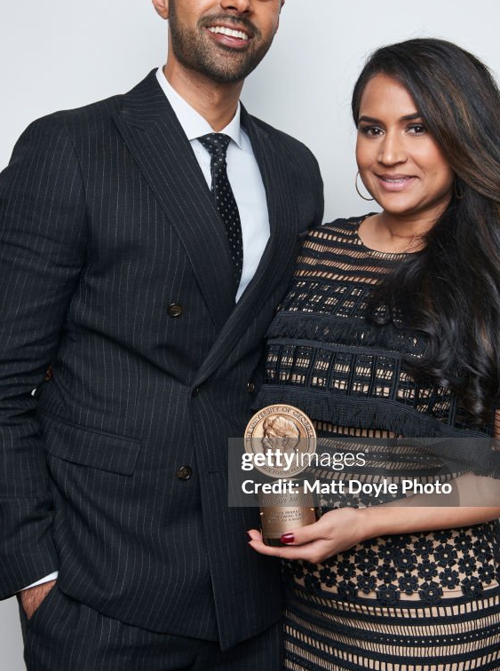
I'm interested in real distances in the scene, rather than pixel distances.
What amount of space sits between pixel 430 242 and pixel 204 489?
88 centimetres

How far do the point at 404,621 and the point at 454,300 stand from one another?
0.80 metres

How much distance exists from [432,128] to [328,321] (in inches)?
22.4

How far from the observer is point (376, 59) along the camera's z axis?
237cm

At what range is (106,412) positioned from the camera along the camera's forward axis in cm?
207

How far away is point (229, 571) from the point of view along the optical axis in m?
2.13

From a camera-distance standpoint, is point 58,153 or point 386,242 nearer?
point 58,153

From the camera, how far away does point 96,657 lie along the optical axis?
2017 millimetres

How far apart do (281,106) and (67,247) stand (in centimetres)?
147

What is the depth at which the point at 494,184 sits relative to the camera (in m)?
2.27

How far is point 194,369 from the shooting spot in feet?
6.97

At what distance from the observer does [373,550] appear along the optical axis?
2.18m

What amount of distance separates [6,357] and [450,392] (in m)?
1.08

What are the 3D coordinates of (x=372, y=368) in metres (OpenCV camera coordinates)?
(0.31, 0.08, 2.19)

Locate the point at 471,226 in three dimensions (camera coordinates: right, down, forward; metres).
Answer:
(0.58, -0.29, 2.30)

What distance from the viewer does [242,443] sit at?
84.5 inches

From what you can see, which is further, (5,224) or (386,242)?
(386,242)

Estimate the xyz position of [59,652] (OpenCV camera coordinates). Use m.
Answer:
(-0.44, 0.74, 2.05)

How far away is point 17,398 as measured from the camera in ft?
6.92

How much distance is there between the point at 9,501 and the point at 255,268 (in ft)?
2.75
